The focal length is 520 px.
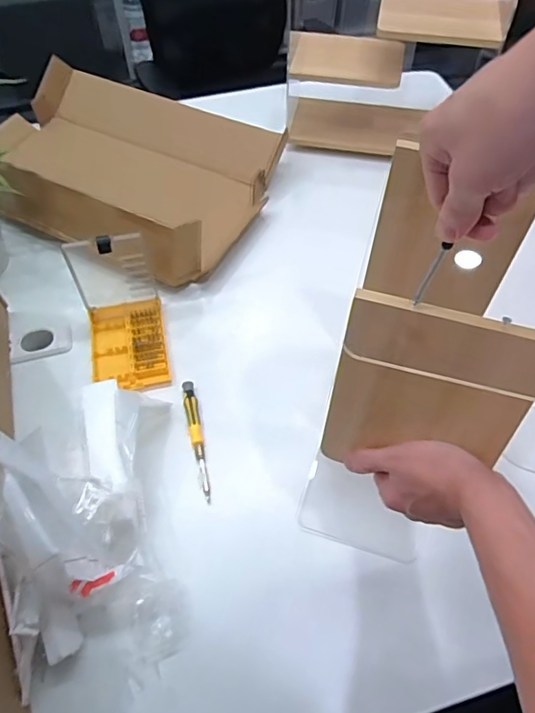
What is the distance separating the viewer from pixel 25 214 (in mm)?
890

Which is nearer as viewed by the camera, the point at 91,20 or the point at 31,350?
the point at 31,350

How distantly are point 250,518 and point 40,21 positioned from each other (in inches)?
96.83

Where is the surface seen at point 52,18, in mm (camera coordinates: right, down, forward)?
(-918, -1442, 2238)

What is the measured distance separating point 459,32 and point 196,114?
493 mm

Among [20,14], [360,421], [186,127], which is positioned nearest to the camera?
[360,421]

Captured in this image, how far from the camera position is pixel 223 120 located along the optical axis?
1021 millimetres

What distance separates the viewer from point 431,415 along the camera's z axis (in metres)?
0.47

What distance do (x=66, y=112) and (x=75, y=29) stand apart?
168.1 cm

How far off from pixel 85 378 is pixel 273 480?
12.78 inches

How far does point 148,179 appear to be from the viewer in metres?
1.08

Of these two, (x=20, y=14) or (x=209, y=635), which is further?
(x=20, y=14)

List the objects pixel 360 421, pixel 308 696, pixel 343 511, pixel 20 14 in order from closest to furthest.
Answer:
pixel 360 421 → pixel 308 696 → pixel 343 511 → pixel 20 14

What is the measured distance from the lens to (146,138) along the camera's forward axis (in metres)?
1.07

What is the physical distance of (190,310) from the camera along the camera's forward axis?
84.6 centimetres

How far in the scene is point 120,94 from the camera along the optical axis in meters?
1.07

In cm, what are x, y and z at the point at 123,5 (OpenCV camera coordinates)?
(-62.4, -151.6, 226.5)

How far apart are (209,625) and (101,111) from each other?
0.99m

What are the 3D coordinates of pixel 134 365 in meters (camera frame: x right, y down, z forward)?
(-0.194, 0.013, 0.767)

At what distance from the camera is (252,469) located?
2.287 feet

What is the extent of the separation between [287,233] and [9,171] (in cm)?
46.8

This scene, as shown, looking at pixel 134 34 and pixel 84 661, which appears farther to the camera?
pixel 134 34

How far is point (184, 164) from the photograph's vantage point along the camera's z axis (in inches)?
41.55
